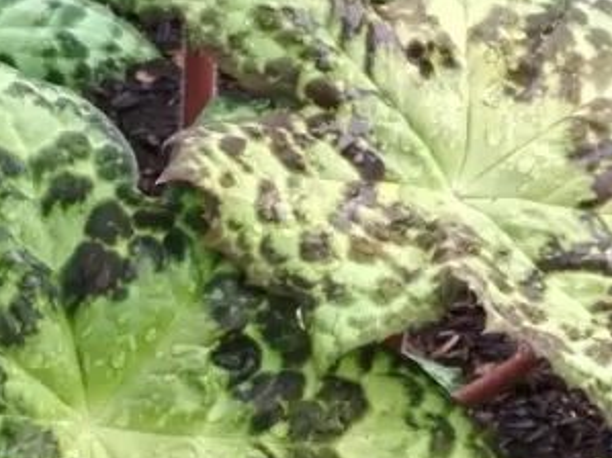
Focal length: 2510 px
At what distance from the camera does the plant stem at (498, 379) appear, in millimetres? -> around 731 millimeters
